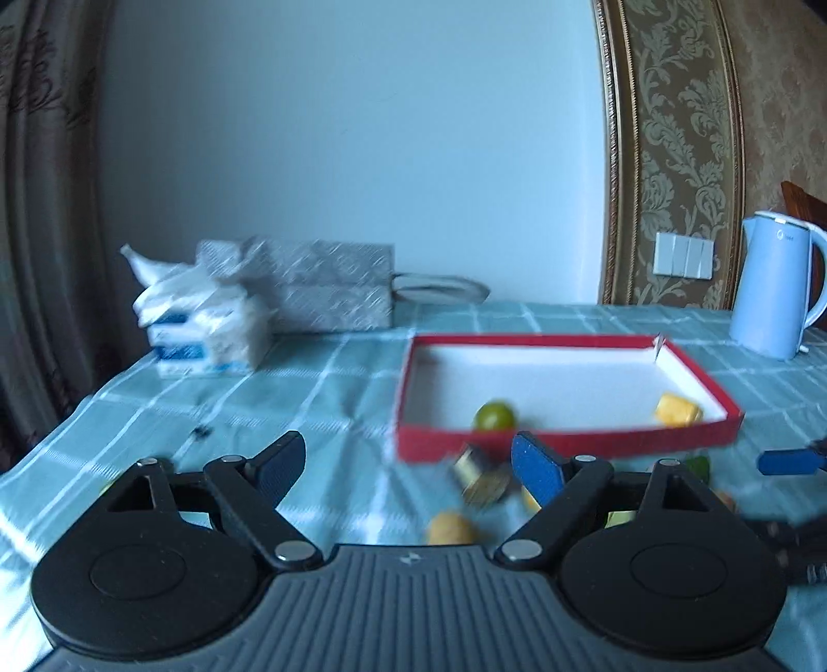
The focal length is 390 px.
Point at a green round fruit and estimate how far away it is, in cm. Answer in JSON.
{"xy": [495, 416], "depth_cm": 28.4}
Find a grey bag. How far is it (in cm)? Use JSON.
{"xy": [331, 290], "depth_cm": 52.6}
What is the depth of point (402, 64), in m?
0.653
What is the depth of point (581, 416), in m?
0.331
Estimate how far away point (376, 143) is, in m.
0.723
